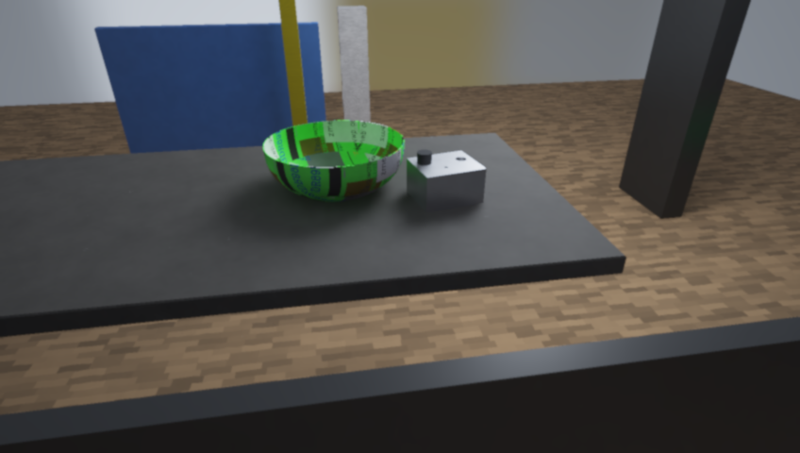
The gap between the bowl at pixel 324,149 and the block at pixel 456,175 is 0.008 m.
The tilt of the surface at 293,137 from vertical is 7 deg.
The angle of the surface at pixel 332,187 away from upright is 20 deg.
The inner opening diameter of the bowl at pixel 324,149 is 0.236 m.
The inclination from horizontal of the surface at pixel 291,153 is 60 deg.
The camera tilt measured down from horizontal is 29 deg.
